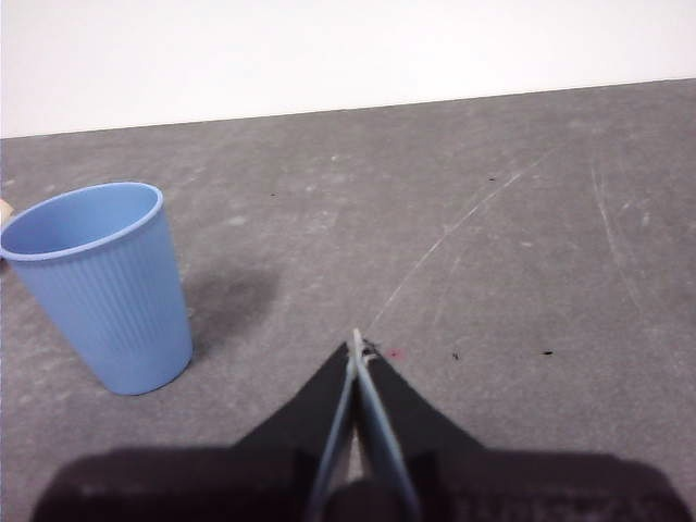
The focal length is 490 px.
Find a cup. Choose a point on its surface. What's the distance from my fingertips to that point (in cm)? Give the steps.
Where the fingertips would meet: at (356, 354), depth ≈ 13.4 cm
Cup: at (103, 285), depth ≈ 24.4 cm
Forward = object depth - fingertip depth = 24.4 - 13.4 = 11.0 cm
Right of the fingertips ≈ -12.5 cm
Down from the fingertips ≈ -1.3 cm
Total distance = sqrt(forward^2 + right^2 + down^2) = sqrt(11.0^2 + (-12.5)^2 + (-1.3)^2) = 16.7 cm
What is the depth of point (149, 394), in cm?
29.5
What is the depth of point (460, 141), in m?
0.572
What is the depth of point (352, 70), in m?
0.688
